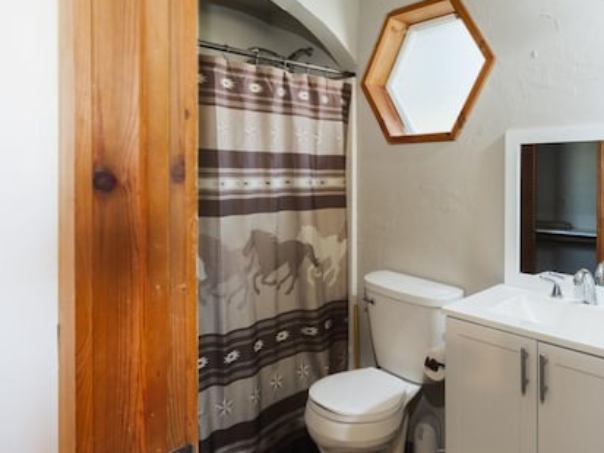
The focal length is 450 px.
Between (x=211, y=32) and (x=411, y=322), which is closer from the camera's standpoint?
(x=411, y=322)

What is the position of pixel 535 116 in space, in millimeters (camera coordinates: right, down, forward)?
(896, -422, 1641)

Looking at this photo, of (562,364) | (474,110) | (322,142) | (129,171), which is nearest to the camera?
(129,171)

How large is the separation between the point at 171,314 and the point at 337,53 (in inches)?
78.6

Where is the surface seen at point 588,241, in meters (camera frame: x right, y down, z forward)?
(1.05, 0.06, 1.58)

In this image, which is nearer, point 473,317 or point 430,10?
point 473,317

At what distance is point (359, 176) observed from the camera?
238 centimetres

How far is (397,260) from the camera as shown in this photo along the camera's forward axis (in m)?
2.22

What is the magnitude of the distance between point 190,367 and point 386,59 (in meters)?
1.96

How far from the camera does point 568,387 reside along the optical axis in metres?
1.25

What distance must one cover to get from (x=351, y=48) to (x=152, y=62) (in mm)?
1873

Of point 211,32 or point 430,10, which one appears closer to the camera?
point 430,10

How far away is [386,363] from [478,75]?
1.31m

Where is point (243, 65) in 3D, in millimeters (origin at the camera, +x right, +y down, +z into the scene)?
(-247, -699, 1945)

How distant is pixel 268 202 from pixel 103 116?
1519mm

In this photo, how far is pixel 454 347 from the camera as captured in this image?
153 cm

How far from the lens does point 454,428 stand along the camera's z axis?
5.15 feet

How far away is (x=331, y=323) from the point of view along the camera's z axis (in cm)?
235

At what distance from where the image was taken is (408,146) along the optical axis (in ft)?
6.92

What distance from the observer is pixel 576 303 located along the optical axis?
1529mm

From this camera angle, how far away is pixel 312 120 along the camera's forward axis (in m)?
2.20

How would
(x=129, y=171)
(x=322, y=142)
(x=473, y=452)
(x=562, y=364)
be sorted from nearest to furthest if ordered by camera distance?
(x=129, y=171)
(x=562, y=364)
(x=473, y=452)
(x=322, y=142)

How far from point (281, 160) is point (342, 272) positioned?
690 millimetres
